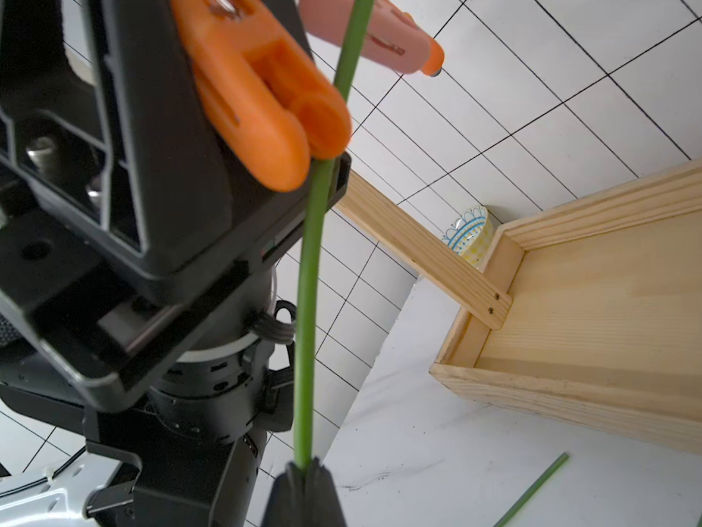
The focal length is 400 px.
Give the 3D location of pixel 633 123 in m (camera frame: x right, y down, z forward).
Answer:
(0.309, -0.145, 0.488)

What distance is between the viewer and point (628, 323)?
0.417 metres

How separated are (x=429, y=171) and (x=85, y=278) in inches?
26.88

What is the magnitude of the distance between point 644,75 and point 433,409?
43.6 centimetres

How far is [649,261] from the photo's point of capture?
0.441 m

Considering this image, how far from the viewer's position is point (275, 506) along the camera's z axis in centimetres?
7.8

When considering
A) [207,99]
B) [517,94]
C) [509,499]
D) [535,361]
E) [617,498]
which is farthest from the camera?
[517,94]

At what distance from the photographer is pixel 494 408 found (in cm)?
49.6

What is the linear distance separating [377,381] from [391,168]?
0.375 m

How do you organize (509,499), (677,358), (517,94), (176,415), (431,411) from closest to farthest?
(176,415), (677,358), (509,499), (517,94), (431,411)

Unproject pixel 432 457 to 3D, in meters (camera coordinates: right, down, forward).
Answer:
(0.100, 0.233, 0.531)

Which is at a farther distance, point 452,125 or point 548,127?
point 452,125

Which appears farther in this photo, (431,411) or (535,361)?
(431,411)

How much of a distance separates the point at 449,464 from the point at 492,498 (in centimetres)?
8.0

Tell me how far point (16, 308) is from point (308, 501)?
70 mm

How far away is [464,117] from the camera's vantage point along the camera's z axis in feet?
1.946

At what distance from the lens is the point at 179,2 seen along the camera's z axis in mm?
66

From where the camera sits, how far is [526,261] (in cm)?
60.4

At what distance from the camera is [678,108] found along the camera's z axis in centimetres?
45.4

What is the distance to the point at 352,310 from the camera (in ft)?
2.924

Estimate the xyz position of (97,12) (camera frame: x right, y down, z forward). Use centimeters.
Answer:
(-4.2, -3.8, 6.0)

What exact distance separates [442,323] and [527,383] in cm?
30.2

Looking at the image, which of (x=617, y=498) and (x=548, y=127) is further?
(x=548, y=127)
